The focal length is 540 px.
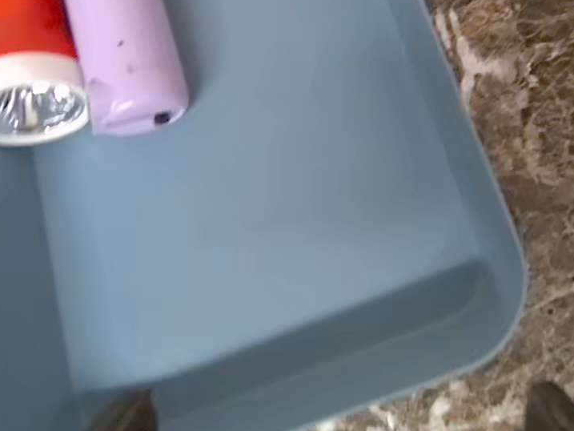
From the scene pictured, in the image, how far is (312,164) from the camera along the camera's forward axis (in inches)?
8.61

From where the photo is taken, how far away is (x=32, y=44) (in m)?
0.206

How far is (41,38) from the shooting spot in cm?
20.9

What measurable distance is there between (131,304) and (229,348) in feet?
0.147

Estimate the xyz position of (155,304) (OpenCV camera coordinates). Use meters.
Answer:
(-0.052, 0.031, 0.233)

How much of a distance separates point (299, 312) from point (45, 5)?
0.508 feet

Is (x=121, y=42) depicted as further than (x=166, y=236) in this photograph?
No

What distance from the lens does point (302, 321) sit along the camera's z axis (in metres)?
0.218

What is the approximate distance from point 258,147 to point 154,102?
0.045 m

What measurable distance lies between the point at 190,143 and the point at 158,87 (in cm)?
3.5

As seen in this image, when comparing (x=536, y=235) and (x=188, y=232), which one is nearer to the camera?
(x=536, y=235)

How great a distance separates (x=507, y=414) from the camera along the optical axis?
19.8 cm

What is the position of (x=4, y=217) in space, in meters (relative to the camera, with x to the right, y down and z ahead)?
(-0.111, -0.001, 0.229)

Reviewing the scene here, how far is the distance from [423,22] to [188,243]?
12.5 cm

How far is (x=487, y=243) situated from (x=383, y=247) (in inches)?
1.52

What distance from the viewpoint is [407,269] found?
20.8 cm

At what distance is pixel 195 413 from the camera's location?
0.227 metres

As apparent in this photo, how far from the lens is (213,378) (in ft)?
0.740

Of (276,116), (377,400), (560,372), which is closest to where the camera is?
(377,400)

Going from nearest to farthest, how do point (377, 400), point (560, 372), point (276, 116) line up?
point (377, 400) → point (560, 372) → point (276, 116)

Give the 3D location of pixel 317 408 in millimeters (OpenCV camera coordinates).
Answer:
(11, 55, 185)

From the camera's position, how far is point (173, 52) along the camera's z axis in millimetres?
210

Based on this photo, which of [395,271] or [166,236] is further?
[166,236]
